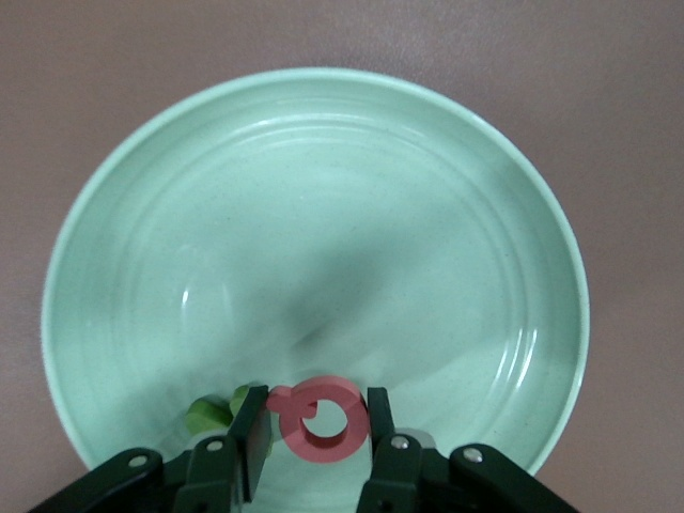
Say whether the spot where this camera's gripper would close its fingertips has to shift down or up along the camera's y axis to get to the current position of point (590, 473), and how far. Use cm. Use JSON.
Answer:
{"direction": "down", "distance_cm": 4.5}

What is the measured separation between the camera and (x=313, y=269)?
0.167m

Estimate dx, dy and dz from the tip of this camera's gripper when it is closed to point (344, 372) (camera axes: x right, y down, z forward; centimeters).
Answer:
(1.1, -1.1, 1.3)

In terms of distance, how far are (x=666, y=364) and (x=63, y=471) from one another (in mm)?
279

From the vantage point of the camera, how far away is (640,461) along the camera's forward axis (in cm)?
19.7

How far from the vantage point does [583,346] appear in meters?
0.154

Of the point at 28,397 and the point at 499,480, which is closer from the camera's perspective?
the point at 499,480

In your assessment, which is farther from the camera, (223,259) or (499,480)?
(223,259)

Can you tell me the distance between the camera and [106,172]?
0.132 meters

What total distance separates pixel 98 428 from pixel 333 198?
0.127 metres

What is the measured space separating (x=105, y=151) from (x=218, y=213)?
50mm

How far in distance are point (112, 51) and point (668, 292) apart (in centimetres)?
24.5

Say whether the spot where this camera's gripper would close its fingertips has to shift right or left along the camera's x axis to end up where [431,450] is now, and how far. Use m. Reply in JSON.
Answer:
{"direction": "right", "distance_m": 0.036}

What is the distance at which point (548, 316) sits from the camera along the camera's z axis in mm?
162

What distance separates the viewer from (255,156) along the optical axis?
0.153m

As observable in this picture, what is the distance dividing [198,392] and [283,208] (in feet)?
0.286

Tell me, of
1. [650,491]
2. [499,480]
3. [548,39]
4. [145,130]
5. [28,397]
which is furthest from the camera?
[650,491]

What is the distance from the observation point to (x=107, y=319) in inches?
6.22

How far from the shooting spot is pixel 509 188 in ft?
0.486

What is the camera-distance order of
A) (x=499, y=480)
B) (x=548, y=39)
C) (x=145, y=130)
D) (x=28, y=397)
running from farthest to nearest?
(x=28, y=397) > (x=548, y=39) > (x=145, y=130) > (x=499, y=480)

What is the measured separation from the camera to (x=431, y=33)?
0.153m

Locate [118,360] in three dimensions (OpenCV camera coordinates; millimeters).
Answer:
(-90, 41, 163)

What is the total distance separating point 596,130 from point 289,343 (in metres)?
0.151

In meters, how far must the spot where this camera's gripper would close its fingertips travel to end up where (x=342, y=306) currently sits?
0.042

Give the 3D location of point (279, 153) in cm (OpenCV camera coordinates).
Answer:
(-2.4, -3.9, 15.4)

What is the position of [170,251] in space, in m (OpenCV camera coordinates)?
(-0.068, -0.003, 0.160)

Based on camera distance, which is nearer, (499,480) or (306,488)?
(499,480)
